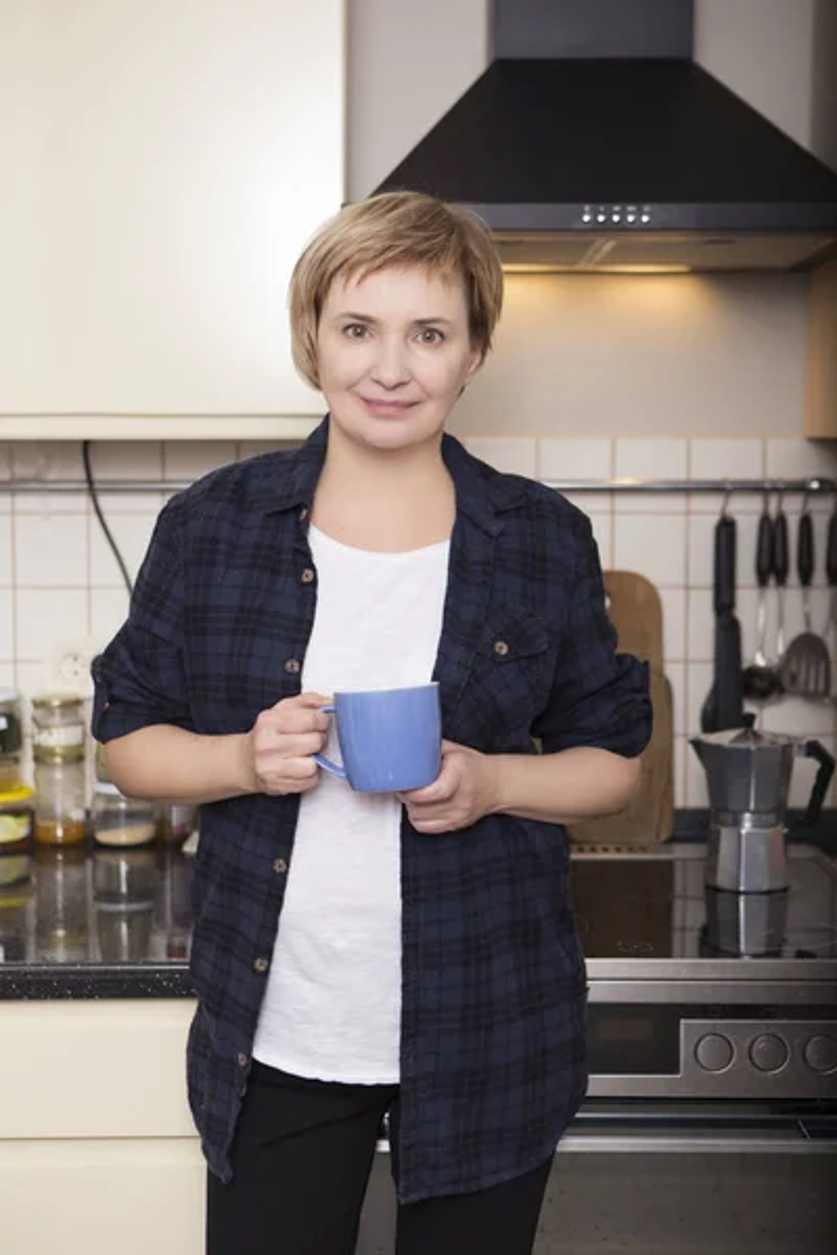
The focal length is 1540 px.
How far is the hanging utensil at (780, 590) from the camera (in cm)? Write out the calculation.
Edge pixels: (781, 497), (781, 659)
Real size ≈ 24.2 cm
Size in pixels = 659 - 497 = 162 px
Depth = focal length * real size / size in pixels = 1540 * 24.2 / 162 = 230.0 cm
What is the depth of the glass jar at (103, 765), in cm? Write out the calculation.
Edge pixels: (97, 744), (104, 783)
Real size ≈ 5.6 cm
Size in pixels = sqrt((104 - 97)^2 + (783 - 744)^2) = 40 px
Depth = focal length * real size / size in pixels = 1540 * 5.6 / 40 = 215.6 cm
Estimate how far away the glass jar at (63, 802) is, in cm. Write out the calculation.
Edge pixels: (59, 761), (61, 847)
Real size ≈ 12.4 cm
Size in pixels = sqrt((61 - 59)^2 + (847 - 761)^2) = 86 px
Depth = focal length * real size / size in pixels = 1540 * 12.4 / 86 = 222.0 cm
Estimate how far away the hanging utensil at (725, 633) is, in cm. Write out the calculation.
Edge pixels: (722, 508), (721, 731)
Real size ≈ 33.5 cm
Size in pixels = sqrt((722 - 721)^2 + (731 - 508)^2) = 223 px
Depth = focal length * real size / size in pixels = 1540 * 33.5 / 223 = 231.3 cm
